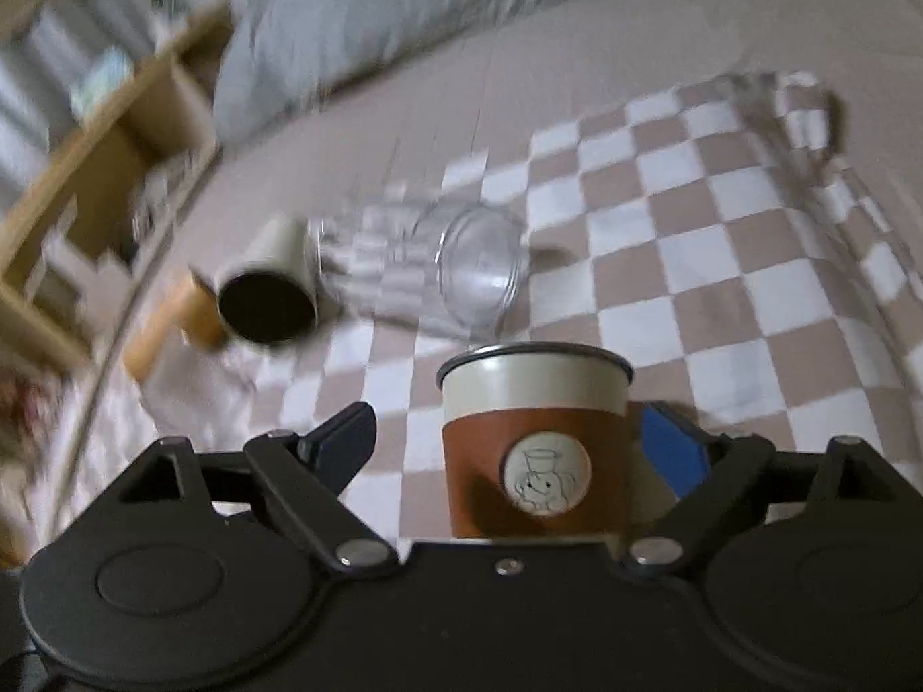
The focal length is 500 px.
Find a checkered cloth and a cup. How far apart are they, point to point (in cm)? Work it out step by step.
Checkered cloth: pixel (702, 238), depth ≈ 26.7 cm
Cup: pixel (534, 417), depth ≈ 14.7 cm
Gap in the image plane ≈ 11.8 cm
Depth gap = 26.7 - 14.7 = 12.0 cm
Straight-line distance = √(gap in the image plane² + depth gap²) = √(11.8² + 12.0²) = 16.8 cm
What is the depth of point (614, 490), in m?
0.15
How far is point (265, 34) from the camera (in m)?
0.88
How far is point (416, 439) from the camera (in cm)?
27.3
